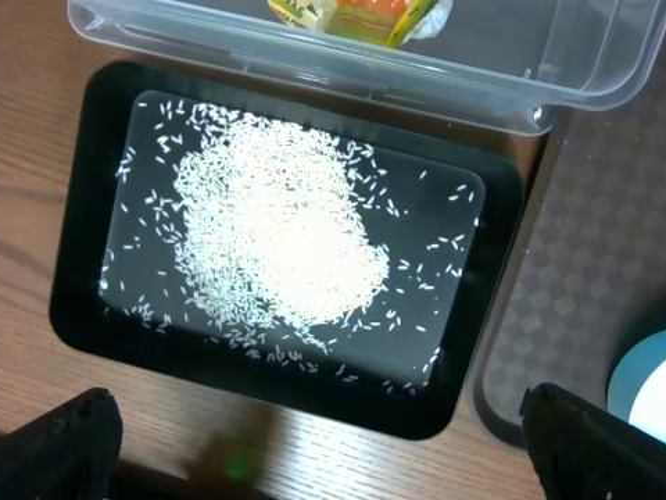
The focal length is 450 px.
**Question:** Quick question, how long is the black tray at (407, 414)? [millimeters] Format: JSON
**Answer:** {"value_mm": 283}

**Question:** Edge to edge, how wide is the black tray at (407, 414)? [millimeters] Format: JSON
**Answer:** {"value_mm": 198}

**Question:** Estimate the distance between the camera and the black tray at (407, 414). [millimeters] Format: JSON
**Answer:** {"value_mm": 313}

